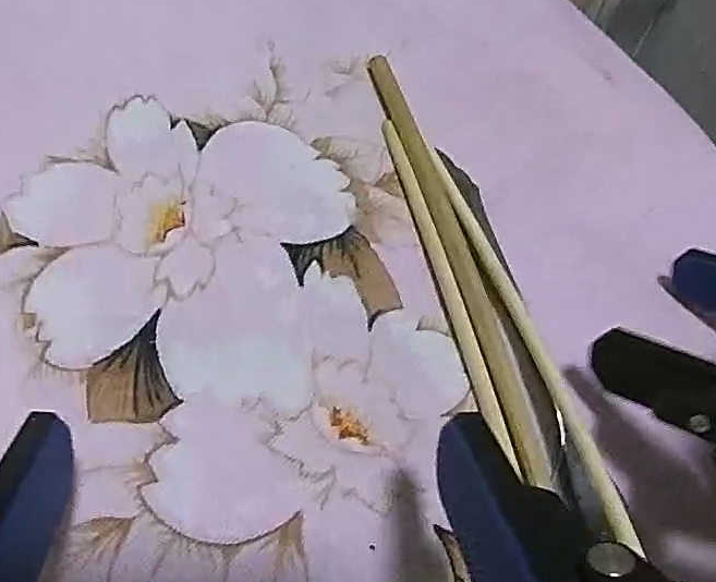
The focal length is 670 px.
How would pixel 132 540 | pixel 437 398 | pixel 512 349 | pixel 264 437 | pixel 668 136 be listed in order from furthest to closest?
pixel 668 136 → pixel 512 349 → pixel 437 398 → pixel 264 437 → pixel 132 540

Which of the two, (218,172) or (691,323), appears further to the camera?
(691,323)

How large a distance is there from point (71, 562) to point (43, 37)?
0.184m

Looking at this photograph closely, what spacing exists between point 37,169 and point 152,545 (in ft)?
0.370

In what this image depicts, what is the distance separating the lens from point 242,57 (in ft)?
0.764

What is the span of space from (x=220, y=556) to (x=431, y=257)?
0.109 meters

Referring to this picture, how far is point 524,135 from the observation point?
0.258m

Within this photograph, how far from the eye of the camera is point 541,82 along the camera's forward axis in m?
0.290

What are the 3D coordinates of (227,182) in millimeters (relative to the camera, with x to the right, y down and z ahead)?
(-38, -32, 191)

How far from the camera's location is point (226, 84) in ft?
0.723

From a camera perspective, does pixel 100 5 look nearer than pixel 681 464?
No

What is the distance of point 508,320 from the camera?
195 mm

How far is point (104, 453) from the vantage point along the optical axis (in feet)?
0.434

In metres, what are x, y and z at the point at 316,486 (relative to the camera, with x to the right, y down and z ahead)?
(-0.008, 0.043, 0.142)

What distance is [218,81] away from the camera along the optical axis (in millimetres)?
220

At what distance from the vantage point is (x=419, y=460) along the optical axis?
0.156m

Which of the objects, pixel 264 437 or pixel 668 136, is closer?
pixel 264 437

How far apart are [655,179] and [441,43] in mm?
112

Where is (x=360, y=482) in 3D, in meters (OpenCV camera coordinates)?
(0.001, 0.043, 0.146)

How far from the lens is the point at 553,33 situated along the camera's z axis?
0.332 m

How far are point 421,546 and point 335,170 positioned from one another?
119mm

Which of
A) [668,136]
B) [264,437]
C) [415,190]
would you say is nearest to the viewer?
[264,437]

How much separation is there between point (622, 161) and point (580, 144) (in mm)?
21
